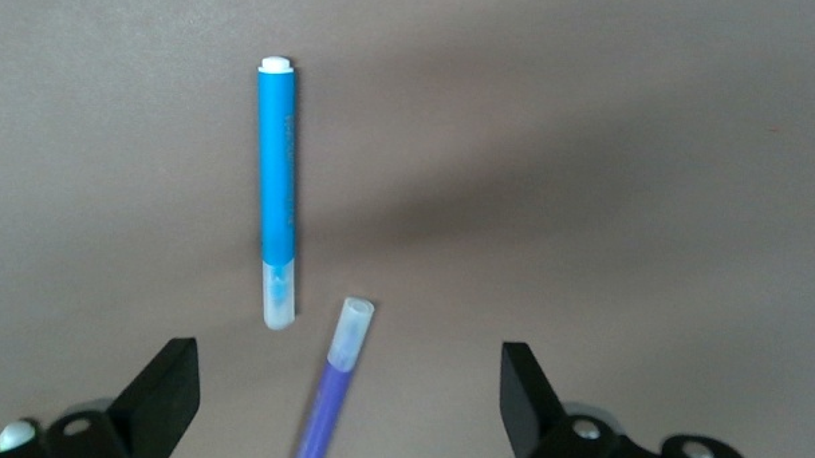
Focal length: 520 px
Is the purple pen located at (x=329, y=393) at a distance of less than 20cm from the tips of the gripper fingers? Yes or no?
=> yes
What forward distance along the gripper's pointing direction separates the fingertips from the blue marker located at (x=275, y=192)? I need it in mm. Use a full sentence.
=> The axial distance from the jaws to the blue marker located at (x=275, y=192) is 84mm.
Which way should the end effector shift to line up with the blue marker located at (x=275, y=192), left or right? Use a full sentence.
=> To grasp the blue marker located at (x=275, y=192), the jaws have to slide left.
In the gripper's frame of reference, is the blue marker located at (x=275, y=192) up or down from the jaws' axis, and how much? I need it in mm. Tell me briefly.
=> It's 38mm up in the gripper's frame.
